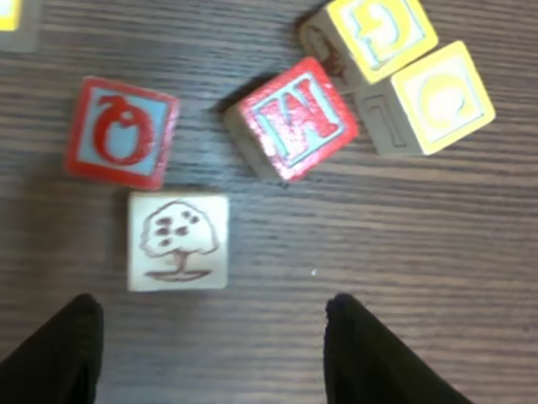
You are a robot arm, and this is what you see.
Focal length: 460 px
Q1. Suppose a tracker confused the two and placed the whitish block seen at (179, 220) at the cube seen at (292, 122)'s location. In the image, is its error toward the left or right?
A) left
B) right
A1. B

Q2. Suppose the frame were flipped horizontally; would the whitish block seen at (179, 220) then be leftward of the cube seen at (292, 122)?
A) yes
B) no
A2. B

